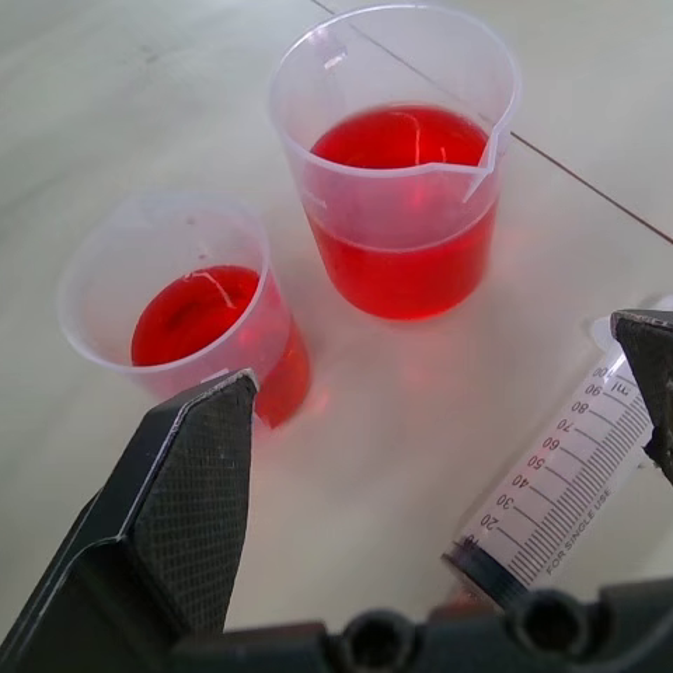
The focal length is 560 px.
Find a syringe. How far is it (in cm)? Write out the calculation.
Position in the image: (519, 539)
Opposite edges: (526, 453), (602, 505)
Size in the image = sqrt((602 - 526)^2 + (505 - 453)^2) = 92 px
Physical size ≈ 3.5 cm
Distance from the camera = focal length * physical size / size in the image = 560 * 3.5 / 92 = 21.3 cm
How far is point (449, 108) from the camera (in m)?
0.248
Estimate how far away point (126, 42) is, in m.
0.386
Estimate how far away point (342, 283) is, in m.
0.259
